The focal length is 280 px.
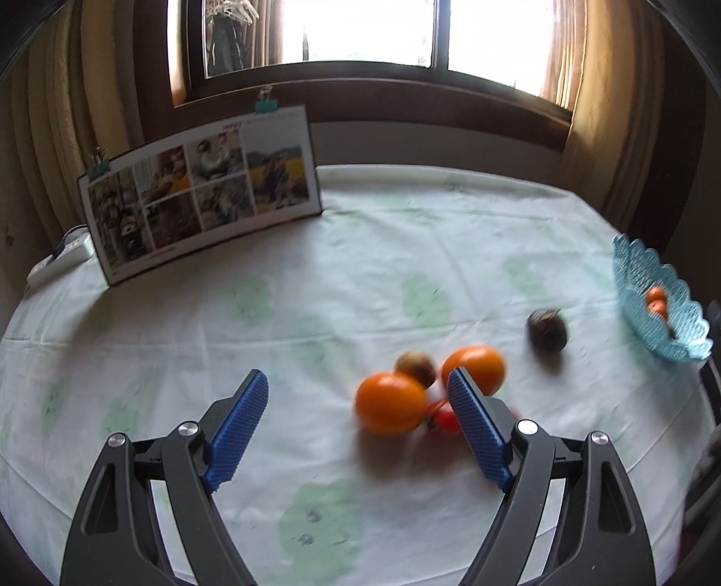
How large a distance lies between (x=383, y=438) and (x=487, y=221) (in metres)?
0.311

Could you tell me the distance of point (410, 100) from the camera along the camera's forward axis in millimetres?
562

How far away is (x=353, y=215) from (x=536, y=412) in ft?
0.936

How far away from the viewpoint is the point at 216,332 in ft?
0.667

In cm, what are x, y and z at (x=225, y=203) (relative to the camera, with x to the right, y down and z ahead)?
(-14.9, -10.7, 27.7)

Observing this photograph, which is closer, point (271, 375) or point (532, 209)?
point (271, 375)

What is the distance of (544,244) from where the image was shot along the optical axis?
12.09 inches

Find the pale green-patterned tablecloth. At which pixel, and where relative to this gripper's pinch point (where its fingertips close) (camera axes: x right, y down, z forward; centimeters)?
(316, 279), offset (-3.7, -5.1, 11.8)

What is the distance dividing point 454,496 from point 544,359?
134 mm

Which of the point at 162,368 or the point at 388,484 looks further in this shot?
the point at 162,368

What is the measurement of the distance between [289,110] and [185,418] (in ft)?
1.054

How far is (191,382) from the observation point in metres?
0.170

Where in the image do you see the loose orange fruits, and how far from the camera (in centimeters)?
(390, 408), 13.9 centimeters

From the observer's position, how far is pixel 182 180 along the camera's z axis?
0.793 ft

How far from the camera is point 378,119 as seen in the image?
59.0cm

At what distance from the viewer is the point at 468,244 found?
0.295 meters

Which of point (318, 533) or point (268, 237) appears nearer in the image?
point (318, 533)

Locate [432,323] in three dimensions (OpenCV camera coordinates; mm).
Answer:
(60, 21, 215)

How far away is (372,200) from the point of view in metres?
0.361

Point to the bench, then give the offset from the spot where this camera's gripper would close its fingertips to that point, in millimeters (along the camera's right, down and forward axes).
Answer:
(343, 270), offset (-13, -60, 128)
